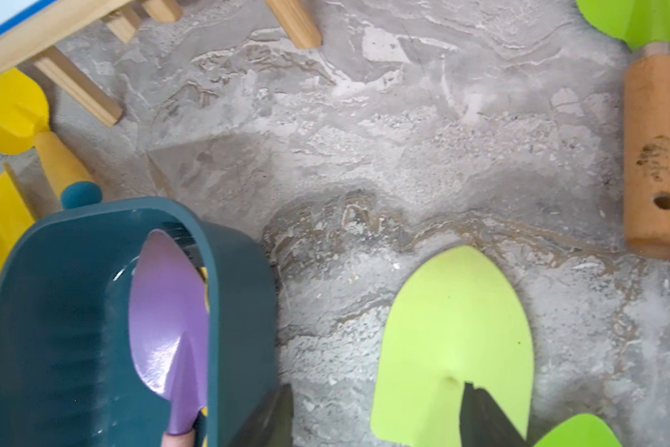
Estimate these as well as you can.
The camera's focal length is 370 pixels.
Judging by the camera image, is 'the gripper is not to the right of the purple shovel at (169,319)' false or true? False.
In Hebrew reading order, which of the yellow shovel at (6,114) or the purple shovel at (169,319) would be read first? The purple shovel.
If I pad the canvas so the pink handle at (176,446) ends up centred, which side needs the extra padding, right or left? Left.
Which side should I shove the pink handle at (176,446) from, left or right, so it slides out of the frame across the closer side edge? Right.
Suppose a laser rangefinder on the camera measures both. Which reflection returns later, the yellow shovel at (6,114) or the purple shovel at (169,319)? The yellow shovel.
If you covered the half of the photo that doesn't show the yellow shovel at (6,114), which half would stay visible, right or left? Left.
